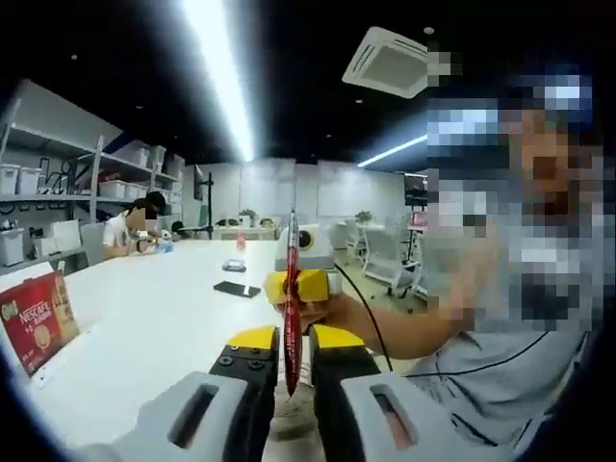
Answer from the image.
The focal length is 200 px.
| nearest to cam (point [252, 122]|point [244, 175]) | Point [252, 122] |
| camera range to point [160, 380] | 21 cm |
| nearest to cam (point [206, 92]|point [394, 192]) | Point [206, 92] |
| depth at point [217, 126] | 311 cm |
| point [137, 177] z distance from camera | 269 cm |
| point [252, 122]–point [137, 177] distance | 236 cm |
